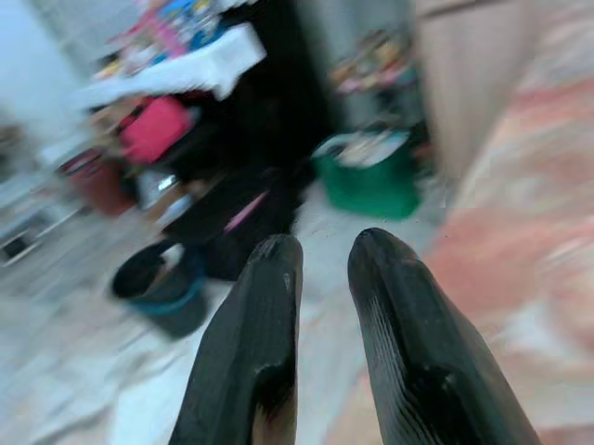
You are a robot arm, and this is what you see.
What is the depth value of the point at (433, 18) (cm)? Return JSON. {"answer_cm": 93.4}
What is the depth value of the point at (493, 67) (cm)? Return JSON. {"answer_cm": 92.7}
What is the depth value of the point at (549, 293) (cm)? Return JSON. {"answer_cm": 22.3}
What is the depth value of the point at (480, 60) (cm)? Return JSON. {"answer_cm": 93.6}
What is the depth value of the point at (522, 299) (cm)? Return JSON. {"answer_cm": 22.5}
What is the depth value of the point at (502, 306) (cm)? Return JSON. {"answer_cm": 22.6}
